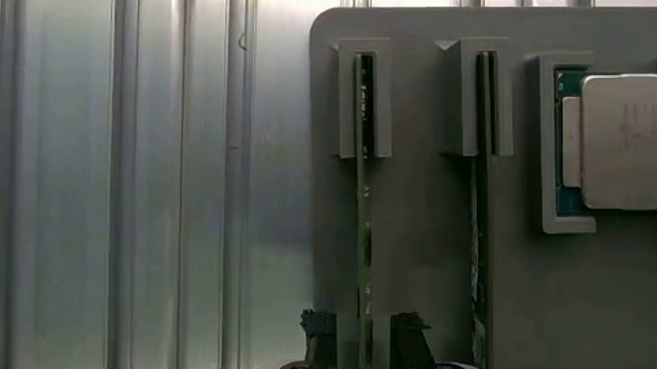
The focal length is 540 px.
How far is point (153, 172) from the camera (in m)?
0.19
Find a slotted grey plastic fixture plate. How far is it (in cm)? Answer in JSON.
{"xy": [611, 315], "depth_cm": 18.2}
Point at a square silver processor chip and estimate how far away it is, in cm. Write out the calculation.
Location: (641, 142)
Endpoints: (640, 74), (640, 209)
Span in the image = 209 - 74 = 135 px
Actual span ≈ 4.3 cm
Distance from the camera = focal length · actual span / span in the image = 540 · 4.3 / 135 = 17.2 cm
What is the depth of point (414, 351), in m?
0.12
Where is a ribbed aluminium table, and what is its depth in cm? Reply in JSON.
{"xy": [105, 134], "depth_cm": 18.4}
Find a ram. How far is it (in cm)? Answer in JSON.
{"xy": [365, 163], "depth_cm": 16.5}
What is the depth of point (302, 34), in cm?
18.6
